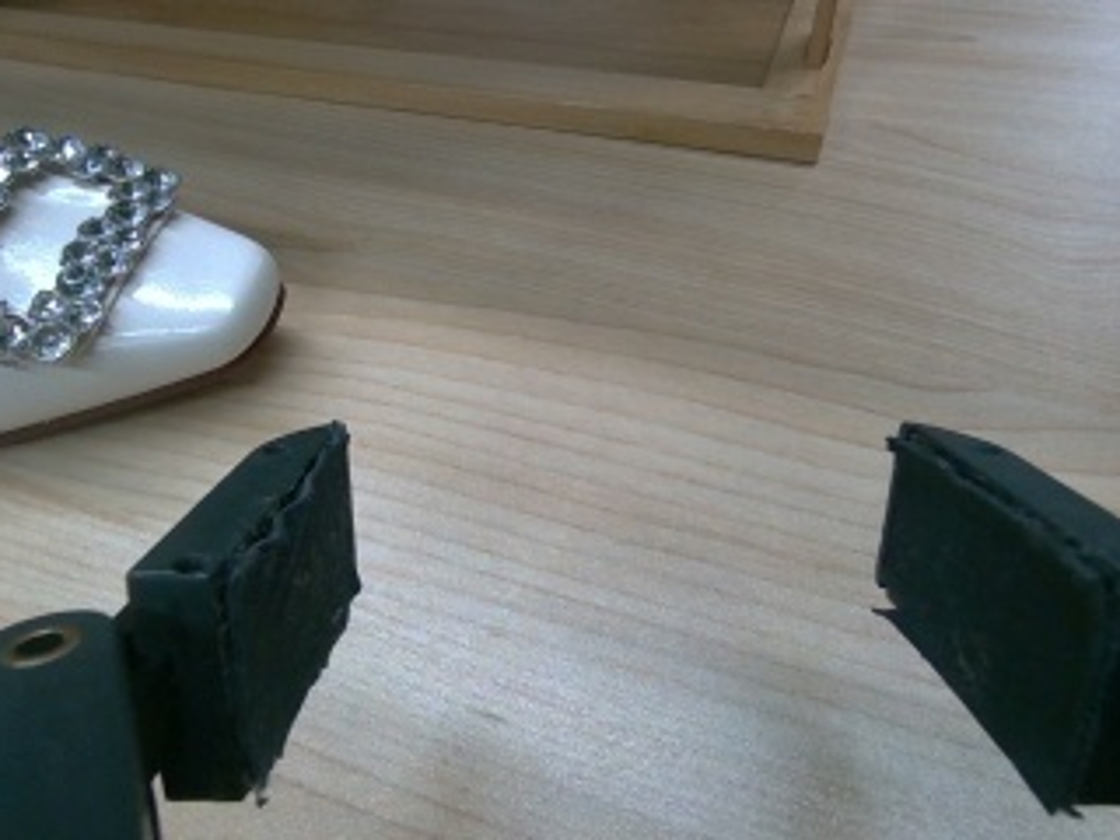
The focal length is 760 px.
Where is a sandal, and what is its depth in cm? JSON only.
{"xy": [50, 302], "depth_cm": 14.6}
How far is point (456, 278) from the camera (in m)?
0.19
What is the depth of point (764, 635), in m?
0.13
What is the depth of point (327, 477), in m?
0.08
